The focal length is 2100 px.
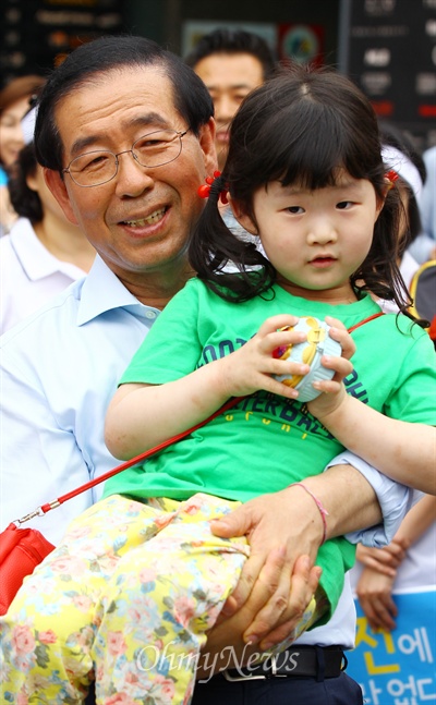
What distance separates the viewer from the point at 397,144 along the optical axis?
788cm

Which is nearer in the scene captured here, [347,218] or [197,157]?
[347,218]

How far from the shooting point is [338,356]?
4.16m

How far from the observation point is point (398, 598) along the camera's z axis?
22.6 feet

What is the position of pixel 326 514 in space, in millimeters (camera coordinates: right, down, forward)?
(228, 341, 4406)

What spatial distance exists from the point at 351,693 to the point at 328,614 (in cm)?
45

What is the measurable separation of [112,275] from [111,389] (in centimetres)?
51

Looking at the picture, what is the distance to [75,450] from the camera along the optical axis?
534 cm

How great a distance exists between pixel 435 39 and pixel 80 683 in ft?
39.5

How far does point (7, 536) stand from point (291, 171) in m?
1.04

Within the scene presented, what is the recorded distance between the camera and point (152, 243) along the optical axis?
5.63m

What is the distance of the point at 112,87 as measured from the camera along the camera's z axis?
5584 millimetres

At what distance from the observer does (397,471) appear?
175 inches

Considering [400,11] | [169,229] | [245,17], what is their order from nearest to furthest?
[169,229]
[400,11]
[245,17]

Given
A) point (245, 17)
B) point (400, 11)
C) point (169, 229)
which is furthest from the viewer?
point (245, 17)

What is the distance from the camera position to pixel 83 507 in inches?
206

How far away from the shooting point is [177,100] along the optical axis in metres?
5.77

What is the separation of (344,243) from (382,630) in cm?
270

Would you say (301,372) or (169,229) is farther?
(169,229)

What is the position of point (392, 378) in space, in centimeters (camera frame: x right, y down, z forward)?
(38, 6, 457)

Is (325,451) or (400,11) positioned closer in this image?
(325,451)

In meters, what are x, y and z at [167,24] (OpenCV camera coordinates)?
(-0.47, -3.05, 19.55)

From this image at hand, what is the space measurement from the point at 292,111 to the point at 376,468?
2.60 ft
